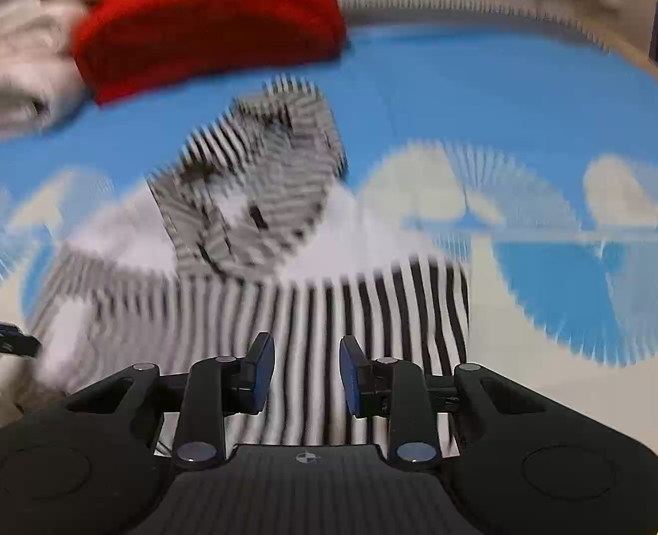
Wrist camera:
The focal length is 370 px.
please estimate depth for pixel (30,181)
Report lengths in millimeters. 555 mm
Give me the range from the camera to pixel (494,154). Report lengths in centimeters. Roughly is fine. 45 cm
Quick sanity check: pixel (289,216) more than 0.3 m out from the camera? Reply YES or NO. YES
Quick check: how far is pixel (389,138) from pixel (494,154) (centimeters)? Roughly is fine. 15 cm
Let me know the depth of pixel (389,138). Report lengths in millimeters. 486 mm
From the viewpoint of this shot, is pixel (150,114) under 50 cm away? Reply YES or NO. NO
